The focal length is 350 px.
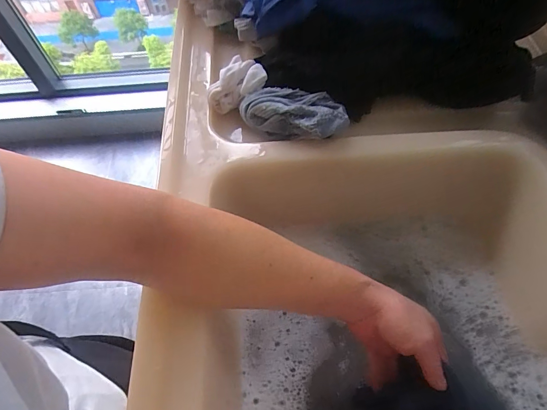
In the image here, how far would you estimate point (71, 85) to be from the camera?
5.018 ft

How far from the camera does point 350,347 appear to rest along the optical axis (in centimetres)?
39.0

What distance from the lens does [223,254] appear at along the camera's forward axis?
270 millimetres

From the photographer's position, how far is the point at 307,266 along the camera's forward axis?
11.93 inches

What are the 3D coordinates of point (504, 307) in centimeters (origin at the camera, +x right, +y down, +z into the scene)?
(26.9, 12.0, 40.6)

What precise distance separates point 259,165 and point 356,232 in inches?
6.60

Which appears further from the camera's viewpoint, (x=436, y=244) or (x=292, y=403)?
(x=436, y=244)

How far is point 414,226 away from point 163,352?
0.344m

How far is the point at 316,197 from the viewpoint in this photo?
17.28 inches

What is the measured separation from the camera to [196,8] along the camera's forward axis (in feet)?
1.701

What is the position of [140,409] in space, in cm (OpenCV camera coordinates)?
(-14.2, 21.8, 37.2)

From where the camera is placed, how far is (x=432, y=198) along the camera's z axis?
442 millimetres

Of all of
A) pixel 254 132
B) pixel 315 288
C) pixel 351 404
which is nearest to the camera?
pixel 315 288

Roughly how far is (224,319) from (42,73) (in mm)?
1596

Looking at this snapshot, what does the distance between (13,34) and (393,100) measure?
1.619m

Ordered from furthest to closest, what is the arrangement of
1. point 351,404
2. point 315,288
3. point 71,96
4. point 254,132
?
point 71,96 > point 254,132 > point 351,404 > point 315,288

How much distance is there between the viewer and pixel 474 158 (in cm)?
40.6

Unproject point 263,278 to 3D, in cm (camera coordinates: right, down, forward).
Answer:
(-0.8, 6.0, 28.8)

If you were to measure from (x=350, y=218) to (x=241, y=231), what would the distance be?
0.221 metres

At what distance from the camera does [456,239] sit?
444 mm

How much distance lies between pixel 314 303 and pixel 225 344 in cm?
13.8

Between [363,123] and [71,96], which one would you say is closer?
[363,123]

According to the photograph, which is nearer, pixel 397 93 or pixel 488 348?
pixel 488 348
